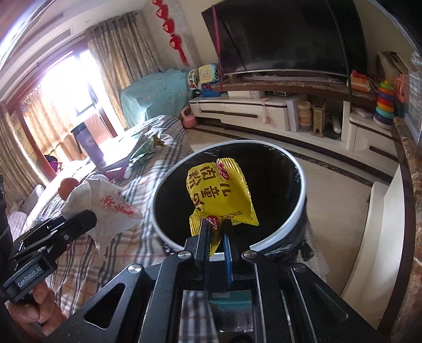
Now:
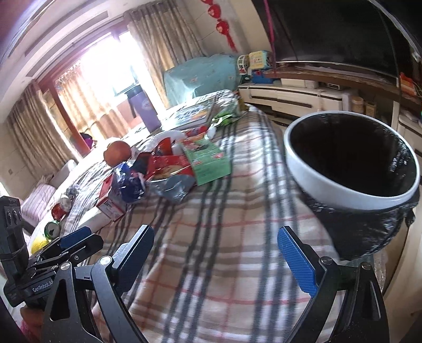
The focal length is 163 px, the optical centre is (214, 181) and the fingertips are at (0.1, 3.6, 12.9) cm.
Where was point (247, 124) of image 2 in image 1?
[154, 163]
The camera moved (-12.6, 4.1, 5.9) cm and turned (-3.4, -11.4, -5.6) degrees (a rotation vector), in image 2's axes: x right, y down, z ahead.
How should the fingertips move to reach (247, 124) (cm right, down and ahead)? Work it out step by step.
In image 1: (154, 163)
Lens distortion: too large to triangulate
Estimated depth: about 30.5 cm
Right of the camera: about 6.6 cm
Down from the camera: about -11.3 cm
Offset = (right, down, depth) - fingertips = (6.6, -11.3, 30.5) - (0.1, 3.6, 12.9) = (6.5, -14.9, 17.6) cm
Between the fingers? no
